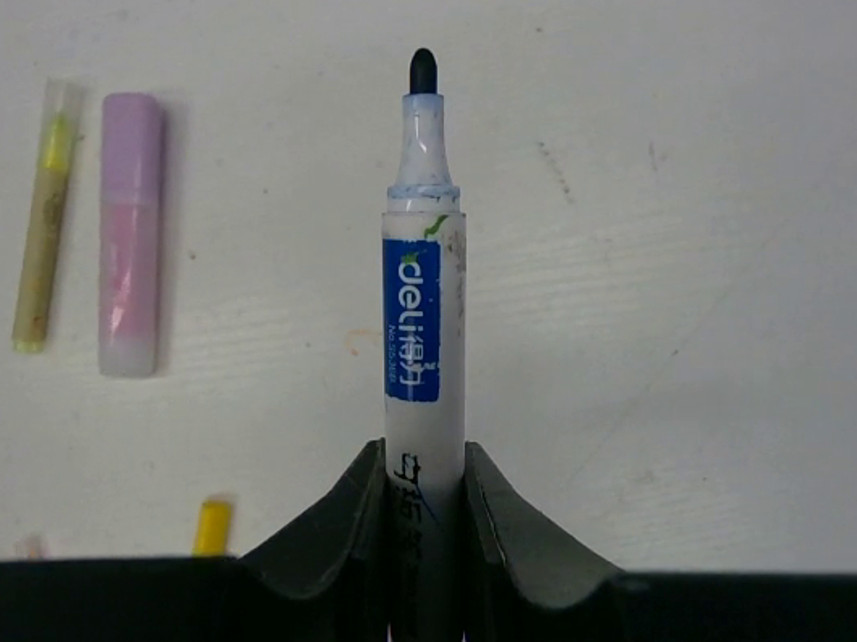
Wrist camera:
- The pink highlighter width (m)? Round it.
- 0.02 metres
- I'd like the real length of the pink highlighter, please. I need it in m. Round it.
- 0.12 metres
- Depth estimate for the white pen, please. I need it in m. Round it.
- 0.10 metres
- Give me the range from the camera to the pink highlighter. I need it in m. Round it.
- 0.26 metres
